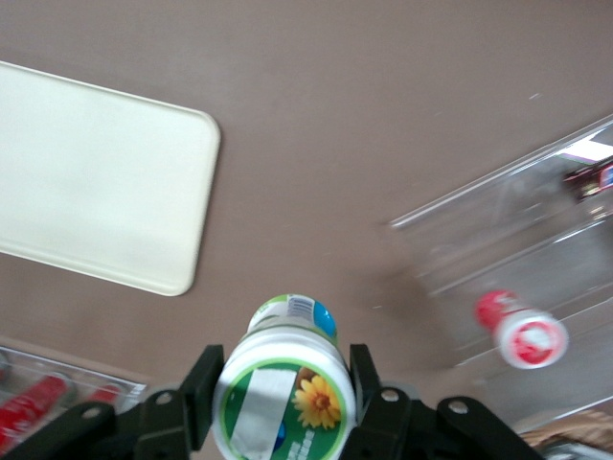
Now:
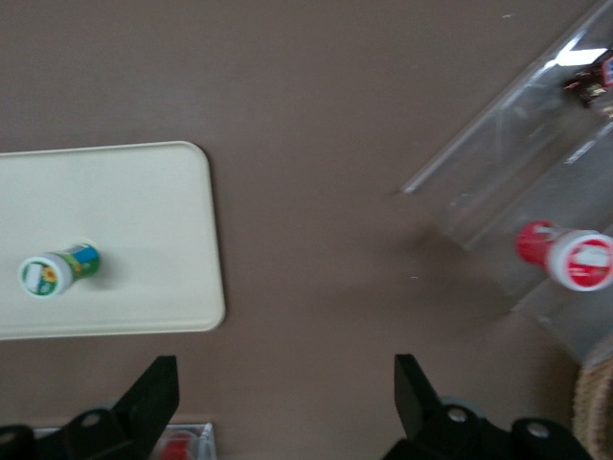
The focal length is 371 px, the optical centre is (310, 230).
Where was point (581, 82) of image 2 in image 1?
[579, 179]
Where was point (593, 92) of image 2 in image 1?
[587, 192]
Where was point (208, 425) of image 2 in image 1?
[140, 386]
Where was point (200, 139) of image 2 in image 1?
[220, 116]
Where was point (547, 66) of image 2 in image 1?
[556, 153]
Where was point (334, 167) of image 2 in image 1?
[335, 182]
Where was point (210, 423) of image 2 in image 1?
[143, 384]
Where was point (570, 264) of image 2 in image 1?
[515, 340]
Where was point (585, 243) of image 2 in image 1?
[535, 324]
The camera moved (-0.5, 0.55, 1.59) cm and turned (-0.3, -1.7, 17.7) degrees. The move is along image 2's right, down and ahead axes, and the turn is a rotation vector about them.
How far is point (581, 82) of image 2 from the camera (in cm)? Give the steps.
Match in image 1: (579, 179)
Lens distortion: small
With the camera's turn undone = (579, 179) rotated by (0.3, 1.7, -17.7) degrees = (567, 93)
Parallax in x = 567 − 581 = -14 px
Pixels from centre = 567 − 310 = 257 px
Depth = (focal length × move right − pixels from centre × move ahead) ÷ parallax = (371 × (-0.5) − 257 × 1.59) ÷ (-14) = (-185.5 − 408.63) ÷ (-14) = -594.13 ÷ (-14) = 42.4 cm
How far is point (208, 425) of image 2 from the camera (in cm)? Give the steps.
Match in image 1: (140, 386)
Lens distortion: small
With the camera's turn undone = (140, 386) rotated by (0.3, 1.7, -17.7) degrees = (207, 424)
Parallax in x = 207 − 208 = -1 px, too small to triangulate
Estimated depth ≈ 56.4 cm
